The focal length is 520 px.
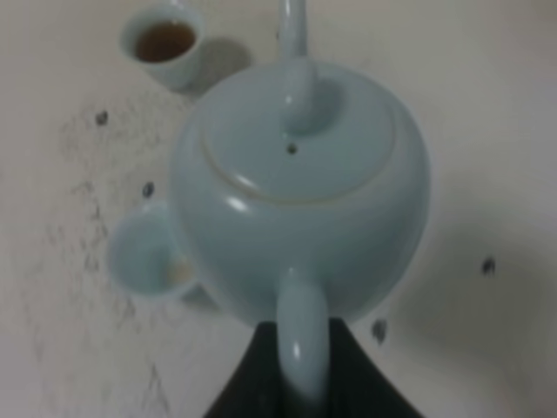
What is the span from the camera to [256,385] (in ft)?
0.281

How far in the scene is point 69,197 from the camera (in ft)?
1.110

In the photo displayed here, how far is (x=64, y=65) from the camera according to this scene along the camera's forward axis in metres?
0.394

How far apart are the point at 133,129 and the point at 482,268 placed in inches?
9.34

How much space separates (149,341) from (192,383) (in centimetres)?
3.4

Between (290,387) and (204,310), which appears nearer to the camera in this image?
(290,387)

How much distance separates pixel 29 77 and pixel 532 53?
35.5cm

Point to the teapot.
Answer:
(300, 183)

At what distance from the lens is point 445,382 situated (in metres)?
0.262

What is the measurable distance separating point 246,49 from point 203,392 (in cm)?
23.8

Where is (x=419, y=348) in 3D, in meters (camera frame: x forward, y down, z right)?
(0.271, 0.070, 0.072)

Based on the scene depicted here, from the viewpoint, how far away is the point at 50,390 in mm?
283

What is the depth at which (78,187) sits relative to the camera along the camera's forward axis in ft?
1.119

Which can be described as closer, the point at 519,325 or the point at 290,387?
the point at 290,387

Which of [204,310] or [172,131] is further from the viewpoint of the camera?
[172,131]

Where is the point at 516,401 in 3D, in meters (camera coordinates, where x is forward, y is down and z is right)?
(0.255, 0.091, 0.114)

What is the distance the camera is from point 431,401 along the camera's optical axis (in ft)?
0.850

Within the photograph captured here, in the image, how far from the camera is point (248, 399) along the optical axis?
82 millimetres
